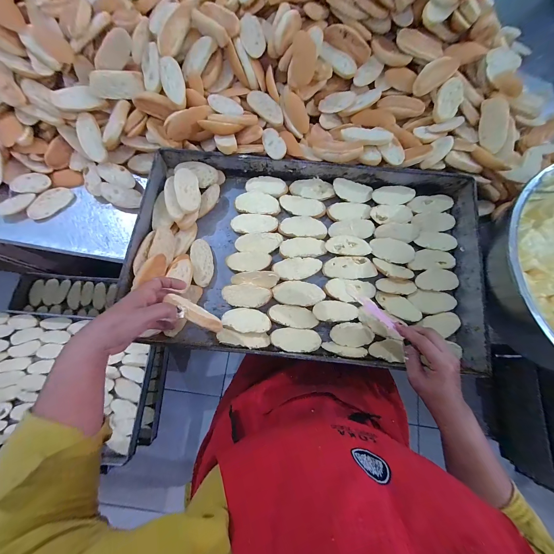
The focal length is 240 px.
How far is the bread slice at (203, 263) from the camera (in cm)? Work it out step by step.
Edge pixels: (198, 239), (205, 287)
Actual size ≈ 9.3 cm
Apparent size = √((205 − 198)² + (287 − 239)²) = 49 px
Distance = focal length × actual size ÷ apparent size = 240 × 9.3 ÷ 49 = 45.6 cm
